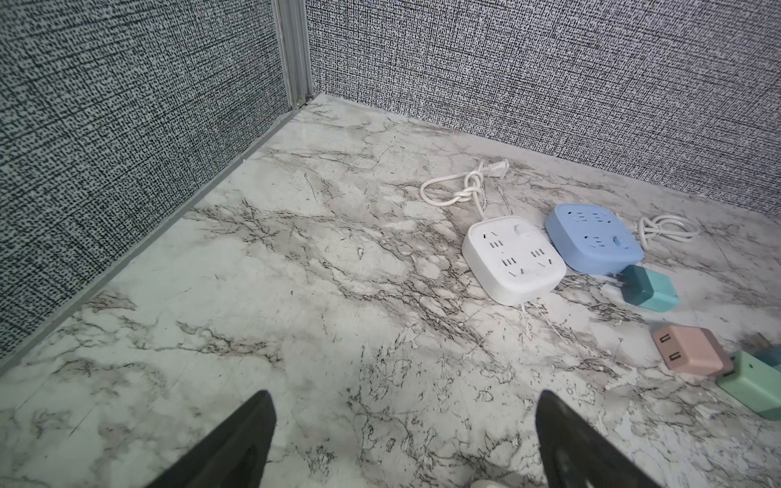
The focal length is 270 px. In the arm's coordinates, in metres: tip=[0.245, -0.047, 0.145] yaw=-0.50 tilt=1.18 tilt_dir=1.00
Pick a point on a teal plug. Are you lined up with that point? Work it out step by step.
Teal plug: at (646, 290)
Spot straight below the gripper: (371, 458)
Offset right in the image ≈ 0.303 m
Offset up in the image ≈ 0.143 m
Image right, in the arm's axes = (cos(yaw), sin(yaw)) = (cos(-0.50), sin(-0.50)) = (0.878, -0.479)
Image up, in the arm's axes = (-sin(yaw), cos(yaw)) = (0.479, 0.878)
Move = offset right × image right + offset up × image up = 0.303 × (0.878, -0.479) + 0.143 × (0.479, 0.878) = (0.335, -0.020) m
Target = tip + move = (0.245, -0.047) + (0.335, -0.020) = (0.580, -0.067) m
Distance to move = √(0.335² + (-0.020)²) = 0.336 m
Lined up (within 0.02 m)? 0.336 ≥ 0.02, so no
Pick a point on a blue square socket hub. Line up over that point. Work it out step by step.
Blue square socket hub: at (595, 242)
Spot straight below the gripper: (371, 458)
Offset right in the image ≈ 0.265 m
Offset up in the image ≈ 0.203 m
Image right, in the arm's axes = (cos(yaw), sin(yaw)) = (cos(-0.50), sin(-0.50)) = (0.878, -0.479)
Image up, in the arm's axes = (-sin(yaw), cos(yaw)) = (0.479, 0.878)
Move = offset right × image right + offset up × image up = 0.265 × (0.878, -0.479) + 0.203 × (0.479, 0.878) = (0.330, 0.051) m
Target = tip + move = (0.245, -0.047) + (0.330, 0.051) = (0.575, 0.004) m
Distance to move = √(0.330² + 0.051²) = 0.334 m
Lined up already (within 0.02 m)? 0.334 ≥ 0.02, so no
